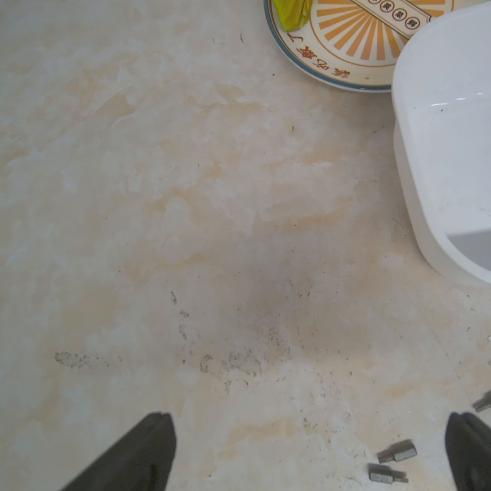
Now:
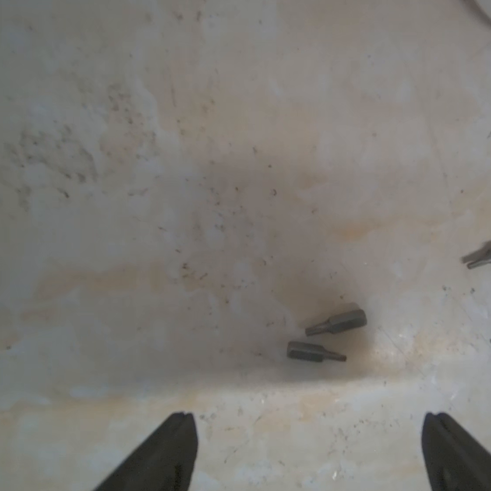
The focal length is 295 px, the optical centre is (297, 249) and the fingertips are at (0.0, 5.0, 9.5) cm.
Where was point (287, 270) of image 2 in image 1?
[363, 419]
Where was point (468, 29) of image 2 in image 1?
[439, 280]
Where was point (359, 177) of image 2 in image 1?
[397, 360]
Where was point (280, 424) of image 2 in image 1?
out of view
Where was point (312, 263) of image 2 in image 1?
[377, 413]
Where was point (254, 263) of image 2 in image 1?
[343, 415]
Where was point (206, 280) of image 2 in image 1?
[317, 428]
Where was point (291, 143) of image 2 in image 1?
[357, 345]
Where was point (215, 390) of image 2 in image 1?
out of view
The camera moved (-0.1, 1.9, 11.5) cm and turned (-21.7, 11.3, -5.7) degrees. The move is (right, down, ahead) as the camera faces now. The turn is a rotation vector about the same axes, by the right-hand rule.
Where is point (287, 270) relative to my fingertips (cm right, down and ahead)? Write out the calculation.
Match in image 1: (363, 419)
Lens distortion: small, but non-square pixels can throw off triangulation
Depth by eye: about 11.7 cm
Right of the camera = (x - centre x) * depth / focal length = (287 - 297) * 11.7 / 295 = -0.4 cm
Down from the camera = (y - centre y) * depth / focal length = (270 - 249) * 11.7 / 295 = 0.8 cm
Offset = (right, down, depth) - fingertips = (-0.4, 0.8, 11.7) - (0.0, 5.0, 9.5) = (-0.4, -4.2, 2.2) cm
Is that point where the fingertips would close? no
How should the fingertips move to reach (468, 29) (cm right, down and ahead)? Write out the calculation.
Match in image 1: (439, 280)
Lens distortion: small, but non-square pixels can throw off triangulation
Depth by eye: about 10.7 cm
Right of the camera: about 6.2 cm
Down from the camera: about -7.5 cm
Offset = (right, down, depth) - fingertips = (6.2, -7.5, 10.7) - (0.0, 5.0, 9.5) = (6.2, -12.5, 1.2) cm
Is that point where the fingertips would close? no
